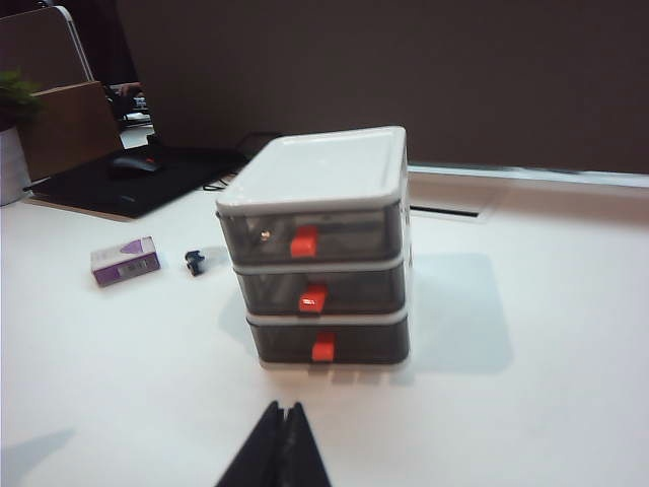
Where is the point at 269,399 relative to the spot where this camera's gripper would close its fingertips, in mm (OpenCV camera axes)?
(-39, 87, 269)

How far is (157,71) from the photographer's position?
3.220 feet

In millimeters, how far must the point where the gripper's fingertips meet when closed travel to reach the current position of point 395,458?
238

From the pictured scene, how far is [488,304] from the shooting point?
43.4 centimetres

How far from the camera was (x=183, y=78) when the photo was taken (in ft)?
3.11

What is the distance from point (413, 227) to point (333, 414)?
30.7 centimetres

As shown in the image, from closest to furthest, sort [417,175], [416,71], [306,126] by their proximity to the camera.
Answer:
[416,71] → [417,175] → [306,126]

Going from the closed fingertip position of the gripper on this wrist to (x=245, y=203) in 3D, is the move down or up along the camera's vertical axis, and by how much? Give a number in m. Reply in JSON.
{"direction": "up", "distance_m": 0.064}

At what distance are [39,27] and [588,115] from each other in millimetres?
1164

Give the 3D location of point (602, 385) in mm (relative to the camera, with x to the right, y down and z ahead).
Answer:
(197, 104, 335)

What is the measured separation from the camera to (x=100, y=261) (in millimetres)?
562

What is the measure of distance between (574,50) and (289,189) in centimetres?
43.4

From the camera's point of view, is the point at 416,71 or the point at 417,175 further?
the point at 417,175

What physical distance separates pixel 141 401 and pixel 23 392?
0.12 m

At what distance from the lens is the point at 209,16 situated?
83.4 cm

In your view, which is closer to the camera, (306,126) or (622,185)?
(622,185)

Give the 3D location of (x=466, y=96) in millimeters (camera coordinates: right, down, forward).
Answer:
(192, -203, 650)

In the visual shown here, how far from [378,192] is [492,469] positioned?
188 mm

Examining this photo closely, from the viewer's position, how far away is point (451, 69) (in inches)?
25.31

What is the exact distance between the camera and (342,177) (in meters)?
0.34

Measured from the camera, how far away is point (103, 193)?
815 mm

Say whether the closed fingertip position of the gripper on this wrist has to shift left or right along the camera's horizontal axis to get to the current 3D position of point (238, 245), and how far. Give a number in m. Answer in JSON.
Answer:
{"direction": "left", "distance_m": 0.058}

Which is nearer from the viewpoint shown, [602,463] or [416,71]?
[602,463]

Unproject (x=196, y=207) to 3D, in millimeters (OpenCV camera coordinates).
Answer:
(-220, -56, 756)

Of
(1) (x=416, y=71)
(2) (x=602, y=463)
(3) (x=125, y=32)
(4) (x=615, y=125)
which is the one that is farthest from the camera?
(3) (x=125, y=32)

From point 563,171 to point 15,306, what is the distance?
29.11 inches

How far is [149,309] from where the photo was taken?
50.3cm
